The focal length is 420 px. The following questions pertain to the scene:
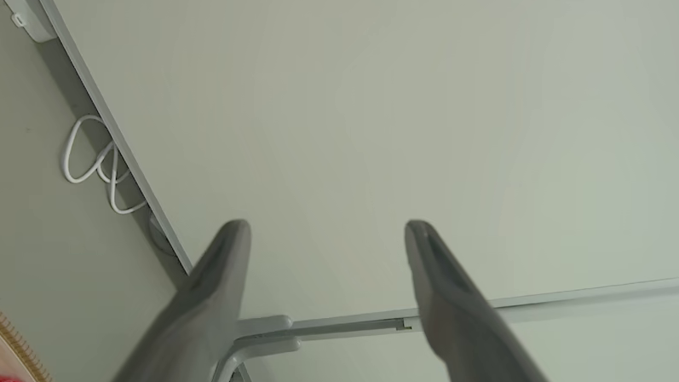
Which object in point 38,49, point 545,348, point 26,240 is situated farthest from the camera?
point 545,348

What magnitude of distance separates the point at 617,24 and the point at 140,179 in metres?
0.823

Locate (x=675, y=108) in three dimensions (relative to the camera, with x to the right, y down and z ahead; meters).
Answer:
(0.537, -0.132, 0.654)

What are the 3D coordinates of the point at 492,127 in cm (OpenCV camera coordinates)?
(25.3, -10.5, 68.9)

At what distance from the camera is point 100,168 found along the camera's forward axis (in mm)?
780

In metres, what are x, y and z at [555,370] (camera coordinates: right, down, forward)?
(0.518, 0.431, 0.980)

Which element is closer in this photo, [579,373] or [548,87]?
[548,87]

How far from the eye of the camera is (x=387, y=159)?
2.396 feet

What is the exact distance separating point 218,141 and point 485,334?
708 mm

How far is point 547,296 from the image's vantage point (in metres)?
0.874

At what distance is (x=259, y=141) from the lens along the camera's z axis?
0.724m

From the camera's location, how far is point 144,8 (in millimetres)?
623

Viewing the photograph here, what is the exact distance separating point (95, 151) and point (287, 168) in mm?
363

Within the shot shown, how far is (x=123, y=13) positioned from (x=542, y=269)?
875 mm

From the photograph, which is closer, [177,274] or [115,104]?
[115,104]

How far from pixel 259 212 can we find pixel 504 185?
0.455m

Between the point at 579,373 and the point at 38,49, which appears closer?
the point at 38,49

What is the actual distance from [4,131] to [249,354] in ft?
2.269

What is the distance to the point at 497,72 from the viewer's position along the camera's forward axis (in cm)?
64.3

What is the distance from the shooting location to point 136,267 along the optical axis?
0.831 m

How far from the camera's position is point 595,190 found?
0.737 m

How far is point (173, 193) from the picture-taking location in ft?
2.600

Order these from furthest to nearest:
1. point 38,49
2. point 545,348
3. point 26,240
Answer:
1. point 545,348
2. point 38,49
3. point 26,240
